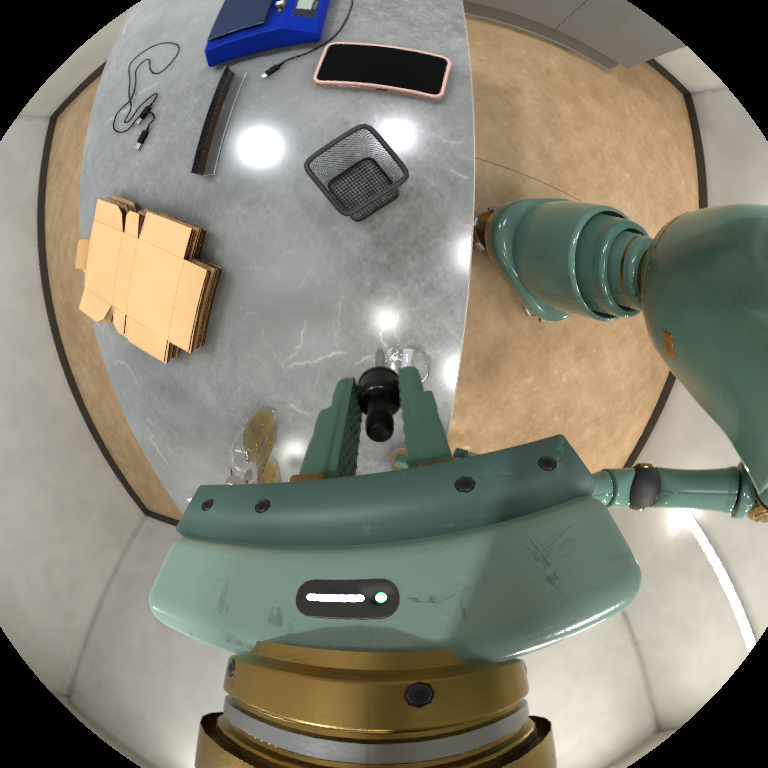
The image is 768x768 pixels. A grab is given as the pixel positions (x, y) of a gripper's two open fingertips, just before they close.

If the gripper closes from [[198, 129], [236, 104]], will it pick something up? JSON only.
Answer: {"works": true}

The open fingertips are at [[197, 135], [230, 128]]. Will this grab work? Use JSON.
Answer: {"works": true}

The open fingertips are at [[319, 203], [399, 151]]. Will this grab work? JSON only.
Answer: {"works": true}

